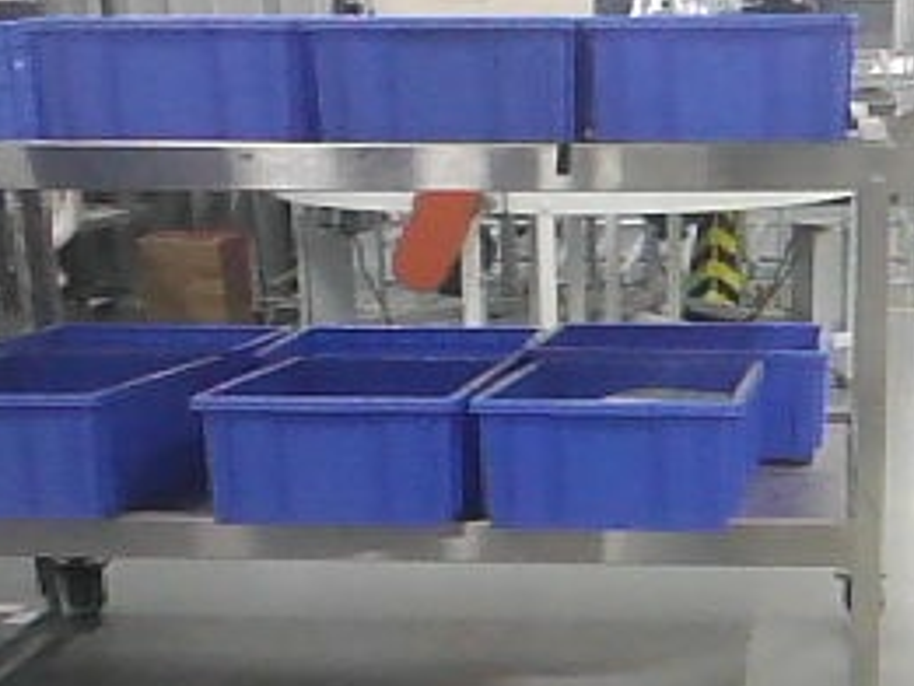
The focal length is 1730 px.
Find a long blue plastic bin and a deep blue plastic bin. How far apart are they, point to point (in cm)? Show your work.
Long blue plastic bin: pixel (590, 439), depth ≈ 214.5 cm
Deep blue plastic bin: pixel (660, 78), depth ≈ 216.3 cm
Offset across the image ≈ 46.0 cm
Depth offset = 216.3 - 214.5 = 1.8 cm
Total distance = √(offset across the image² + depth offset²) = √(46.0² + 1.8²) = 46.0 cm
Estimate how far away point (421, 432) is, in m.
2.164
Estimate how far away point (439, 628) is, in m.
3.022
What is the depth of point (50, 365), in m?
2.731
